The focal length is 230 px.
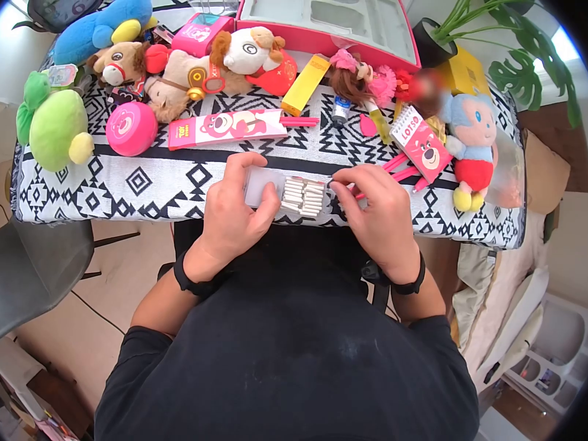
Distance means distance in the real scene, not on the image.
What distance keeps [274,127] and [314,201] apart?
121mm

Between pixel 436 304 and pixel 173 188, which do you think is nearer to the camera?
pixel 173 188

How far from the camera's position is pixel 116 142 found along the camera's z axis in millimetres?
226

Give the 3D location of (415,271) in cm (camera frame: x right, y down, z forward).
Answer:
(17.0, 6.9, 27.8)

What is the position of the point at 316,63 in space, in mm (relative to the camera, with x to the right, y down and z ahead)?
(41, -249, 297)

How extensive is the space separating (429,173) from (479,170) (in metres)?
0.120

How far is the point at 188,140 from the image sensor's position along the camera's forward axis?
0.282m

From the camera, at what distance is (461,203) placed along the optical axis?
373mm

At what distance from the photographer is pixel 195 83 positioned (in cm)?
25.5

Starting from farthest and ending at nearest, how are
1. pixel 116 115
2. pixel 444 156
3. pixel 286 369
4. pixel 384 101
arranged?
pixel 444 156
pixel 384 101
pixel 116 115
pixel 286 369

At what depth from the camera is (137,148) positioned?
254 mm

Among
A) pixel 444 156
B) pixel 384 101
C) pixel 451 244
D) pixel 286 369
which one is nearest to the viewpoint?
pixel 286 369

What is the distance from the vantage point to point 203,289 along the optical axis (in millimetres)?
316

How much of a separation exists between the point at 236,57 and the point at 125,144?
18.9cm

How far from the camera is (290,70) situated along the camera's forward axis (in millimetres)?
285

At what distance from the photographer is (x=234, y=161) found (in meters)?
0.236

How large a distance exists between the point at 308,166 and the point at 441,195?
0.922 ft

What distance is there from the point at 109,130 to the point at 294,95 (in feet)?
0.900

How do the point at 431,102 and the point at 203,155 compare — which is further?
the point at 431,102

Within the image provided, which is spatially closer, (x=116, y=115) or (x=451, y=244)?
(x=116, y=115)

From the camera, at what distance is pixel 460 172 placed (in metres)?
0.360

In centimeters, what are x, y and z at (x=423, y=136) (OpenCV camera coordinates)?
(23.1, -14.7, 33.3)

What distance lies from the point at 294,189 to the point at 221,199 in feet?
0.390
